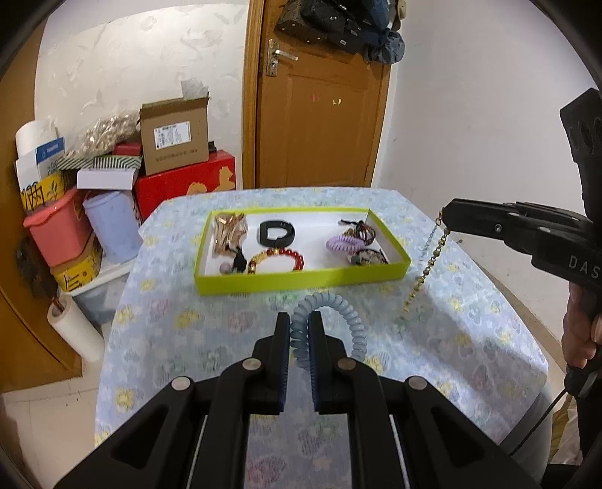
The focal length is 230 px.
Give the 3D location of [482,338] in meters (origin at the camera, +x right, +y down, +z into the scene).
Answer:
(0.248, 0.107, 0.224)

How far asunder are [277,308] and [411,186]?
1.407 meters

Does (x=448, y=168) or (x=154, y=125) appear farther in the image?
(x=448, y=168)

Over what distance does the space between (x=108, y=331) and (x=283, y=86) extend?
127.8 centimetres

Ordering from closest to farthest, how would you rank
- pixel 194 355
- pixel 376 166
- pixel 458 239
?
pixel 194 355 < pixel 458 239 < pixel 376 166

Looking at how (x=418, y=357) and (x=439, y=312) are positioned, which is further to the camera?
(x=439, y=312)

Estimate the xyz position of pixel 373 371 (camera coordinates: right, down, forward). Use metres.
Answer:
(0.027, 0.040, 0.073)

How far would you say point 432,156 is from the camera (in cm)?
110.3

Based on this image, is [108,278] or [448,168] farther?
[448,168]

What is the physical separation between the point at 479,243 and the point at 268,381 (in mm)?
1396

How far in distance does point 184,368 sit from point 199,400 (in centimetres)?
15.5

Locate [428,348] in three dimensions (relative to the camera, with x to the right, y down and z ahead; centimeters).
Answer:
(14.9, 10.3, 21.8)

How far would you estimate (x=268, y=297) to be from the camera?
0.267m

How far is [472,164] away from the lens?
0.899 meters

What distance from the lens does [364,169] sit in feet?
4.634

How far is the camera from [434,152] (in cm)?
108.3

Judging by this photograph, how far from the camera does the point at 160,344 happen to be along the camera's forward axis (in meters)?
0.200

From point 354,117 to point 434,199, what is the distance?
2.242 feet

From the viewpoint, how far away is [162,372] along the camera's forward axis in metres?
0.177

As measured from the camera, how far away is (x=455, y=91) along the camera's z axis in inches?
31.20

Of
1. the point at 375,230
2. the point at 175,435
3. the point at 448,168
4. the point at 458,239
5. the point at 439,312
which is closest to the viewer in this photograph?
the point at 175,435

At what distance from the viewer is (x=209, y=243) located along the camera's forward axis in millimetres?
329

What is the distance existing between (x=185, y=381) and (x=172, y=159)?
0.825 m
